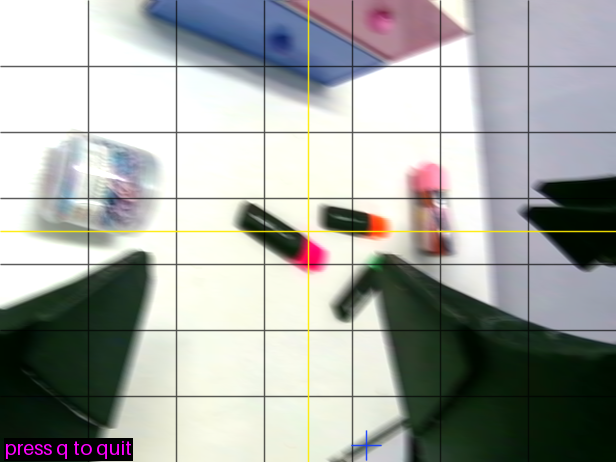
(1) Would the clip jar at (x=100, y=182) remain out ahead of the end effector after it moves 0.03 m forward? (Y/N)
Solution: Y
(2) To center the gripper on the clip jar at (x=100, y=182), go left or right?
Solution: Easy: left.
